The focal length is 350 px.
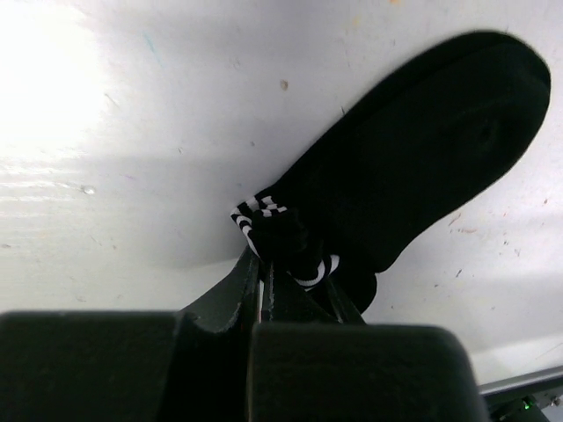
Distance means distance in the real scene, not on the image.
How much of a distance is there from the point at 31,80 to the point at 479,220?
0.207m

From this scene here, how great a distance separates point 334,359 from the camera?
31 mm

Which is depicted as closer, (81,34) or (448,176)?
(81,34)

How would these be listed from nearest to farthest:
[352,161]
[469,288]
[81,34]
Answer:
1. [81,34]
2. [352,161]
3. [469,288]

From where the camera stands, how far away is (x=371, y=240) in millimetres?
164

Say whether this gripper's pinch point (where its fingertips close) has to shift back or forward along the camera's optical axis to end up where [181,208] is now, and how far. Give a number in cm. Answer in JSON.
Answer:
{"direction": "back", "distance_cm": 1.8}

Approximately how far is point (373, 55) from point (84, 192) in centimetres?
10.9

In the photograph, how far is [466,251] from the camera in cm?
20.4

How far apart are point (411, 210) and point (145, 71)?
4.90 inches

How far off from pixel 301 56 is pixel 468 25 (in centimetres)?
6.2

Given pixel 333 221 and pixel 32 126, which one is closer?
pixel 32 126

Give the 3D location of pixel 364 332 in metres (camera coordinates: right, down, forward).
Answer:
(0.008, 0.011, 0.032)

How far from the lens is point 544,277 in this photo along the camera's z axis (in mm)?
255

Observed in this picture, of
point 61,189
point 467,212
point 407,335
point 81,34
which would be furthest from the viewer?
point 467,212

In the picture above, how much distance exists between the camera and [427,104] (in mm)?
129

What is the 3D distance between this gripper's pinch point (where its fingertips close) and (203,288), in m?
0.036

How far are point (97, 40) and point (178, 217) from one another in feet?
0.211

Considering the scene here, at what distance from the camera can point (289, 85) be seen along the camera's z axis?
0.115 meters

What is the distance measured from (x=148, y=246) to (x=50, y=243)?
34 mm

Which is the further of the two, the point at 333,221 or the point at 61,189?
the point at 333,221

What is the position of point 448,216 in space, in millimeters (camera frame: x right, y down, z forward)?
(88, 2, 180)

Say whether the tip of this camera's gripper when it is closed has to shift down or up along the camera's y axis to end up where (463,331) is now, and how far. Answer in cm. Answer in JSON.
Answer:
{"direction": "down", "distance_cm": 7.7}

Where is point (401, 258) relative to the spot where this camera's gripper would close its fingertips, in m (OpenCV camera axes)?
(0.073, 0.007, 0.040)

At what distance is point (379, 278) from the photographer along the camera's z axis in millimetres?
195

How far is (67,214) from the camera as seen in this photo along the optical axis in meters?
0.119

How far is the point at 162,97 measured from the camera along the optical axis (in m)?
0.105

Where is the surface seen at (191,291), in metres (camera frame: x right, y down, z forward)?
(-0.041, 0.036, 0.159)
